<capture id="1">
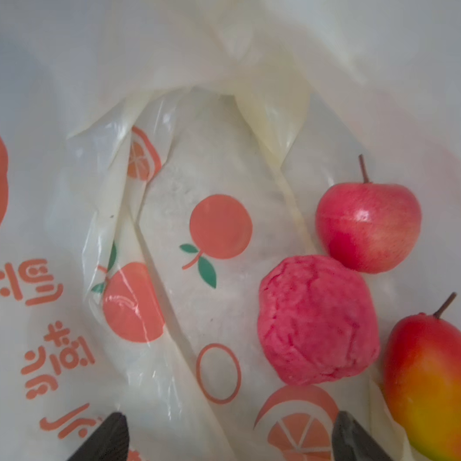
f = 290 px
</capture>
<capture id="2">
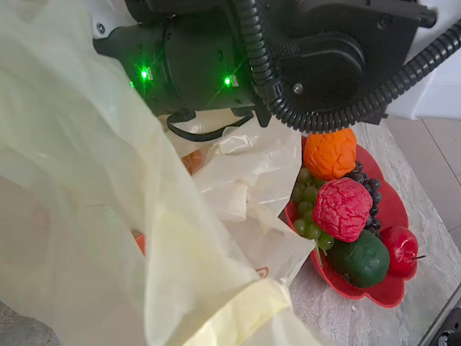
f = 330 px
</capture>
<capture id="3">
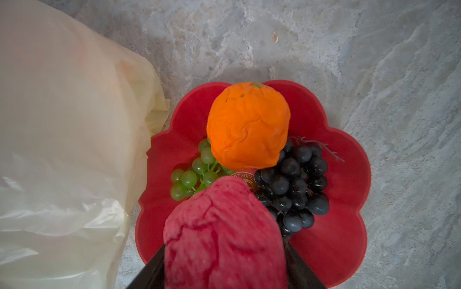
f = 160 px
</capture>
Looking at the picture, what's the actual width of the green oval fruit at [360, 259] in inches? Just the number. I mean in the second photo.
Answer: 2.6
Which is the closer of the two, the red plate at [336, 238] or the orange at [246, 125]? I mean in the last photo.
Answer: orange
